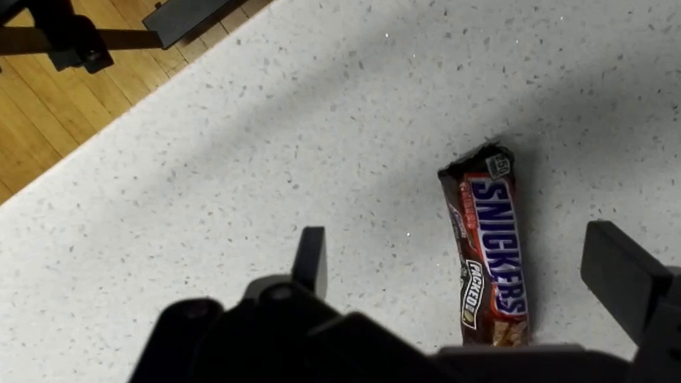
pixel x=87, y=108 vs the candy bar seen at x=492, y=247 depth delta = 37.5 inches.
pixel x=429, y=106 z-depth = 9.1 inches.
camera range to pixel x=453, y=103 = 9.1 inches.
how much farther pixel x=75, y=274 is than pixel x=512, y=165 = 2.4 inches.
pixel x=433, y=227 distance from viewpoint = 9.9 inches.
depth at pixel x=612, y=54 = 8.5 inches.
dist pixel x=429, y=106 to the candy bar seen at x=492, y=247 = 2.9 inches.
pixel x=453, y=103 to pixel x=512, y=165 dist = 1.6 inches.
